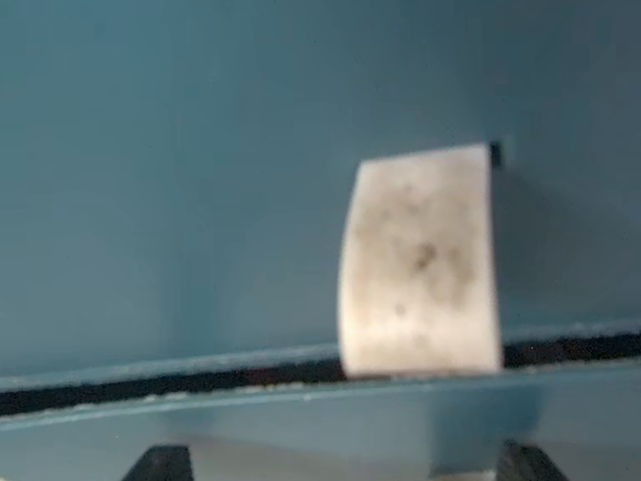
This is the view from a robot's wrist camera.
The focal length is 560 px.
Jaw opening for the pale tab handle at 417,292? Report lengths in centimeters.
1.3 centimeters

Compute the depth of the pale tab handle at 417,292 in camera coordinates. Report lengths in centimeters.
4.6 centimeters

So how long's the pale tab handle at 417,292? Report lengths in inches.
0.8 inches

